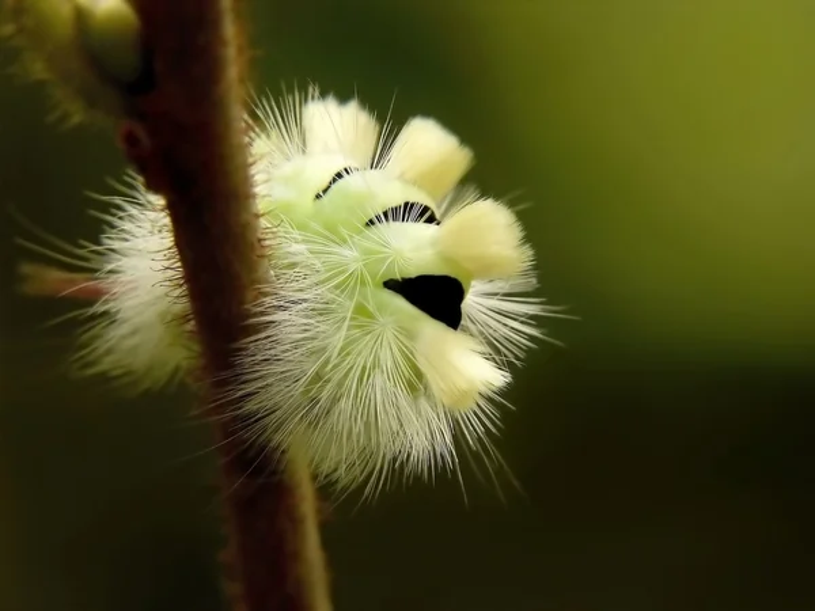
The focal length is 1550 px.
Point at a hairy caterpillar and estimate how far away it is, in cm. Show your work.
Pixel: (341, 296)
Endpoints: (93, 264), (545, 312)
Span in pixels = √((545 − 93)² + (312 − 264)²) = 455 px
Real span ≈ 1.9 cm
Depth = focal length × real span ÷ span in pixels = 1550 × 1.9 ÷ 455 = 6.5 cm
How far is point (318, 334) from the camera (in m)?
0.06
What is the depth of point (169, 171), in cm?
5.7
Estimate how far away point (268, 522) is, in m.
0.06
